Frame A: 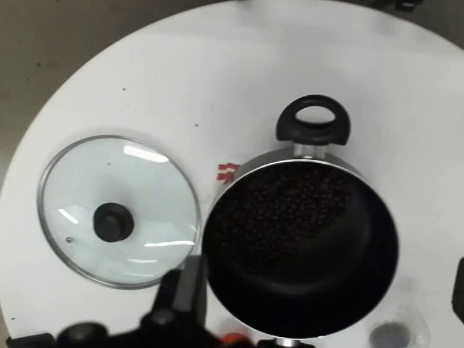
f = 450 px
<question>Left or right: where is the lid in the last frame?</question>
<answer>left</answer>
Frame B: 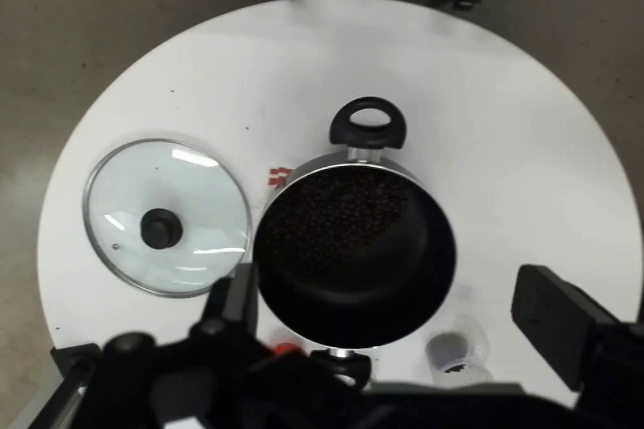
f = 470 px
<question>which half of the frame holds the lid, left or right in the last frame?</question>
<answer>left</answer>
